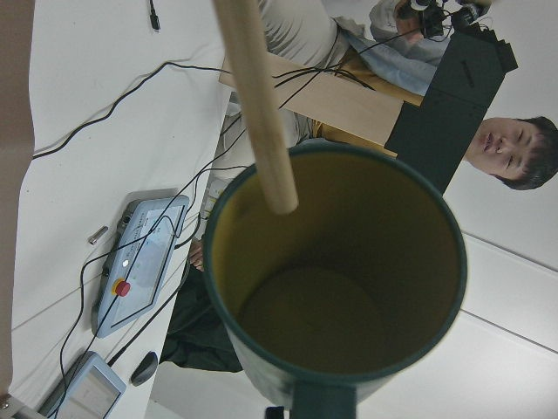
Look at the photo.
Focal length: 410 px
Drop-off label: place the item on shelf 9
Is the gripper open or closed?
Can't tell from this view
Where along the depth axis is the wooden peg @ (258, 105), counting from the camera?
Somewhere near 3.8 inches.
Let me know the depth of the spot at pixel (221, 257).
Depth: 5.2 inches.
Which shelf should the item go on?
Shelf 9
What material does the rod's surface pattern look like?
Wood
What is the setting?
It is an indoor workspace with a white table and cables.
